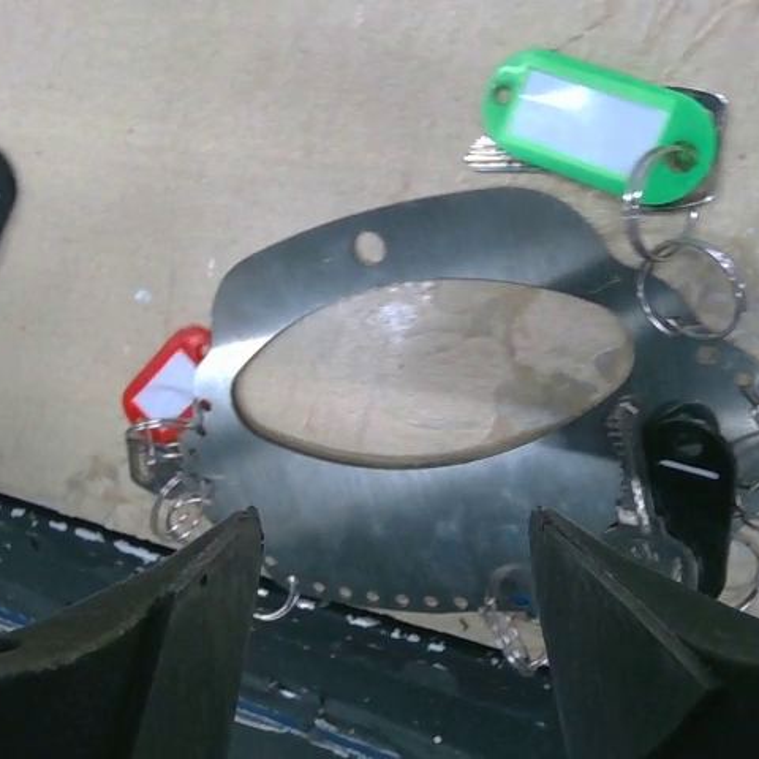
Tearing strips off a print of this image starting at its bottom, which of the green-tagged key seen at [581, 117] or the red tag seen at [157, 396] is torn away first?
the red tag
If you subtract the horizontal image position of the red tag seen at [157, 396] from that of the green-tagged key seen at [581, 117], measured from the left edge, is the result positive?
yes
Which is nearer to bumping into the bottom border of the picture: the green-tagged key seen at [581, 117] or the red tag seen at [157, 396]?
the red tag
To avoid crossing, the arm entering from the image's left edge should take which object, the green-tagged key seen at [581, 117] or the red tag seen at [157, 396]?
the red tag
